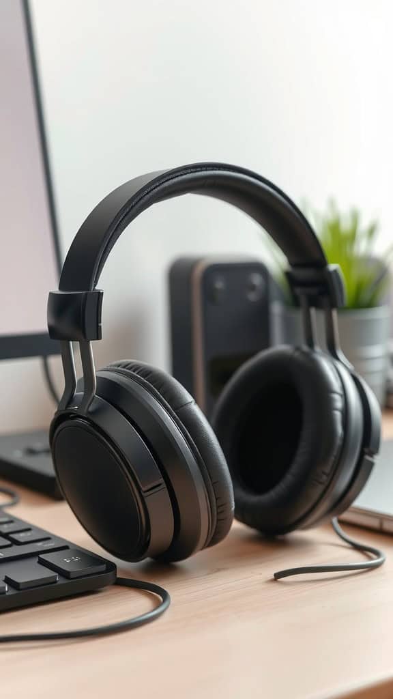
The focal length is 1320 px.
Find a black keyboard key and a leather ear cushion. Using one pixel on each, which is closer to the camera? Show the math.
Black keyboard key: at (73, 563), depth ≈ 61.0 cm
Leather ear cushion: at (281, 435), depth ≈ 70.2 cm
Depths: 61.0 < 70.2
Closer: black keyboard key
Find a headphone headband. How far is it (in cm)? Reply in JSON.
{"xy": [166, 186], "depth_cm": 61.3}
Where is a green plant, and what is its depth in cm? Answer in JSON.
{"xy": [351, 255], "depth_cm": 101.0}
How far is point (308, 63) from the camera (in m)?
1.126
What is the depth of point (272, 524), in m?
0.667
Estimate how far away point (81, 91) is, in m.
0.967
